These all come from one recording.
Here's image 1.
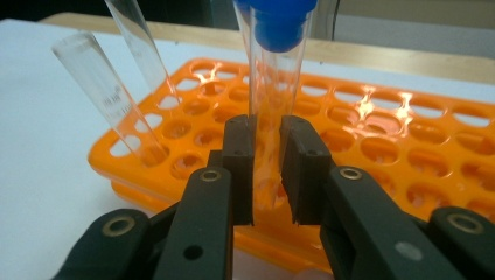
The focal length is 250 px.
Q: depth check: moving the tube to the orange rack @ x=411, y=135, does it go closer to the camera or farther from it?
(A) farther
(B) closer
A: (A) farther
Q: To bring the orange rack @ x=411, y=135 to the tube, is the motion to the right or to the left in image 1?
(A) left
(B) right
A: (A) left
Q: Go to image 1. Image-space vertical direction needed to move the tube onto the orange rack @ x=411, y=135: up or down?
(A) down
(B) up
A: (A) down
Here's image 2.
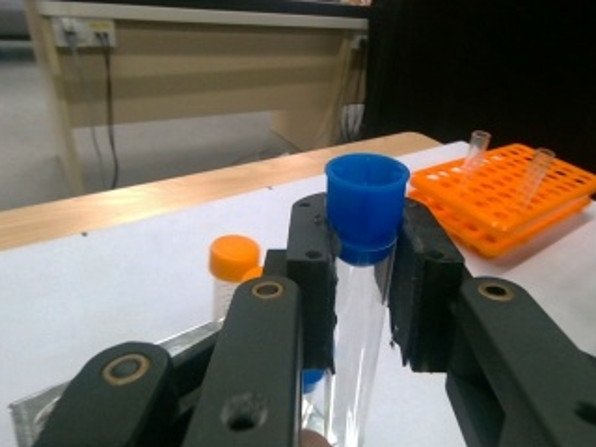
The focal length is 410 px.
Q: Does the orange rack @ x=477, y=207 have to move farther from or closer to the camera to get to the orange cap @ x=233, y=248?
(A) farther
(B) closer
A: (B) closer
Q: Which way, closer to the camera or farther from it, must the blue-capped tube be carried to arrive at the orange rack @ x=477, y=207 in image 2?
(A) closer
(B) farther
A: (B) farther
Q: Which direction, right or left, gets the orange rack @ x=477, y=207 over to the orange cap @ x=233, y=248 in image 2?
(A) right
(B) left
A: (B) left
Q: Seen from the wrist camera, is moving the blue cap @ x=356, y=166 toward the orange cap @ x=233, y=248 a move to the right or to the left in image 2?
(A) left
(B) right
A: (A) left
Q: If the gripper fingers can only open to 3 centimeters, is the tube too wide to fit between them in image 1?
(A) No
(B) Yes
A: (A) No
